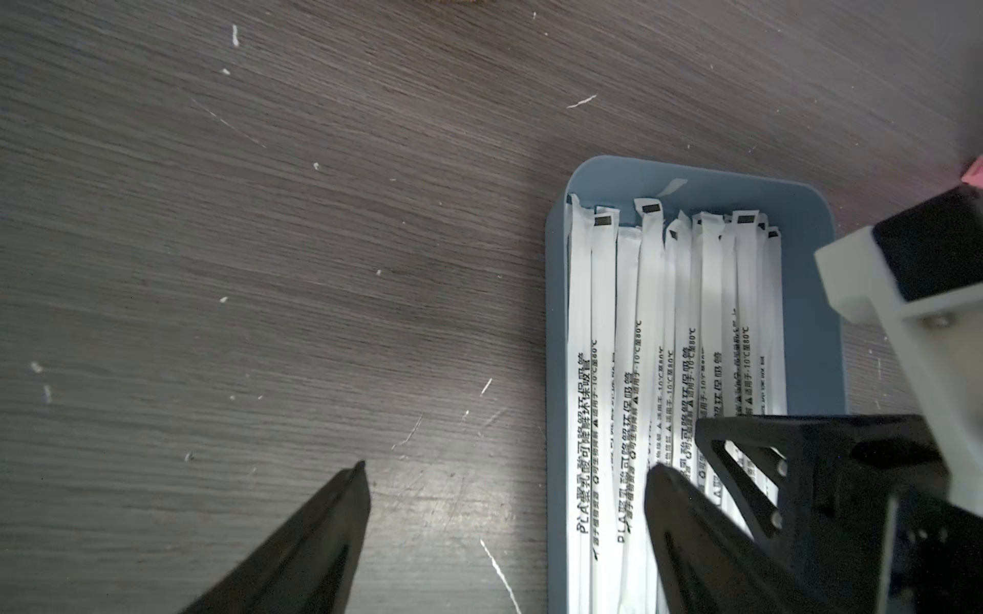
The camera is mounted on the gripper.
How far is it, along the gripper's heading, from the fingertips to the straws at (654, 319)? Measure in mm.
118
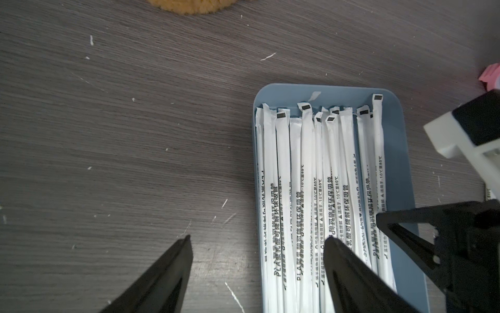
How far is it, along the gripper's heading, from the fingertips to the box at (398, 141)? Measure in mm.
137
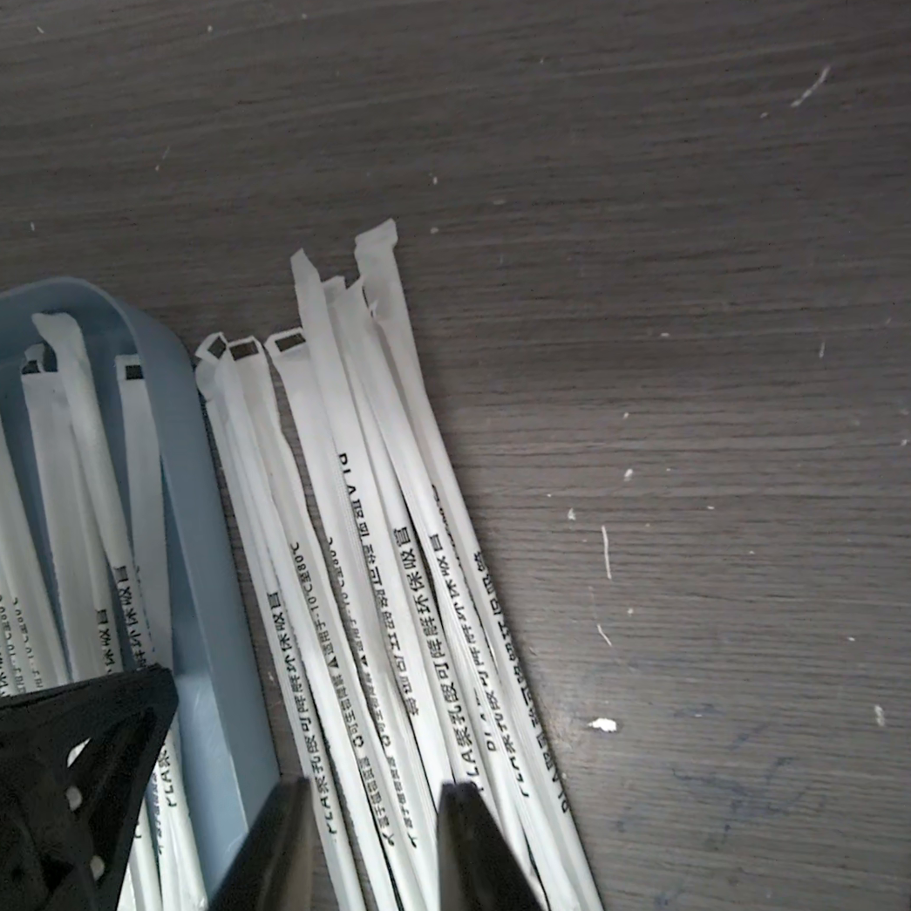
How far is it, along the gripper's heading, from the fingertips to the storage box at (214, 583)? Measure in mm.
102
